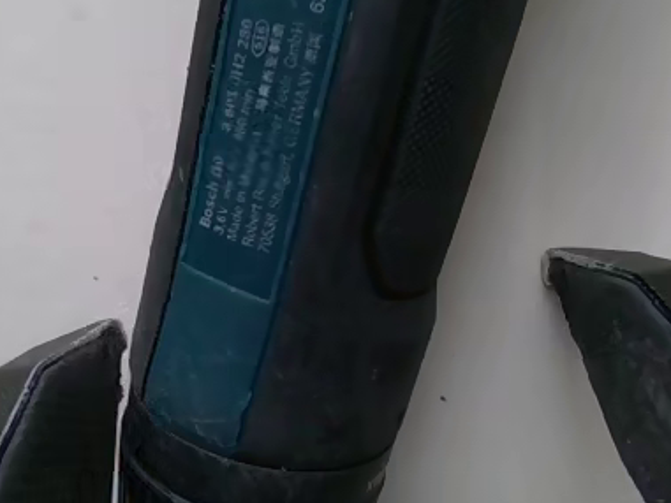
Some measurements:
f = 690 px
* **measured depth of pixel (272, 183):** 7 centimetres
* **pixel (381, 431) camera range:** 9 centimetres
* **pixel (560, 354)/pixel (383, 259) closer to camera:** pixel (383, 259)
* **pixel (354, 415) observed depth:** 8 centimetres
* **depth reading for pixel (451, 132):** 8 centimetres
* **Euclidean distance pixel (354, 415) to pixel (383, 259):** 2 centimetres
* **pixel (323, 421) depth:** 8 centimetres
